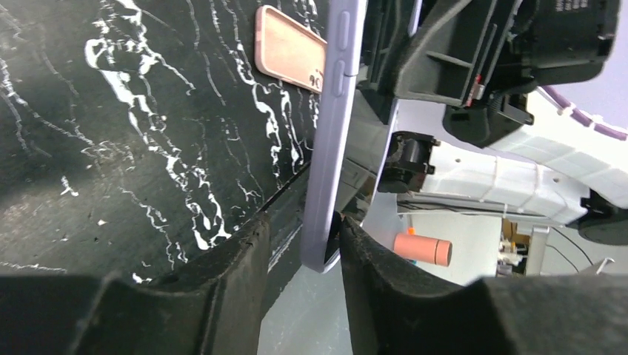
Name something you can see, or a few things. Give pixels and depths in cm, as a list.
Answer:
- pink case (290, 49): 40.7 cm

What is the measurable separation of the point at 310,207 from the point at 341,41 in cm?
6.2

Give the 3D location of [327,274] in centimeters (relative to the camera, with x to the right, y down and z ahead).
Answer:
(3.3, 16.0, 54.3)

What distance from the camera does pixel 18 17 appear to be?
19.2 centimetres

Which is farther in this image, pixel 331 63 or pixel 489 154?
pixel 489 154

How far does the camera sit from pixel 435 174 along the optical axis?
0.448 meters

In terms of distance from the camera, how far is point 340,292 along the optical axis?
588 millimetres

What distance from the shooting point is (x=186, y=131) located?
0.295 meters

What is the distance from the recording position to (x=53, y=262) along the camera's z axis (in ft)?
0.706

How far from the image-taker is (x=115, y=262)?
0.821 feet

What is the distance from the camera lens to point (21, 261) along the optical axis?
201mm

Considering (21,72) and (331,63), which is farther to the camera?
(21,72)

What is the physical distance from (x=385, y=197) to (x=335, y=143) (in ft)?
2.183

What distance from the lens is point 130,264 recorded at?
260 millimetres

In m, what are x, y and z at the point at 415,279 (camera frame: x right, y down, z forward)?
(0.024, 0.022, 0.072)

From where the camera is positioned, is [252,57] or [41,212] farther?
[252,57]

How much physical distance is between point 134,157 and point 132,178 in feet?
0.055

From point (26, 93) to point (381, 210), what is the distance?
64.9 centimetres
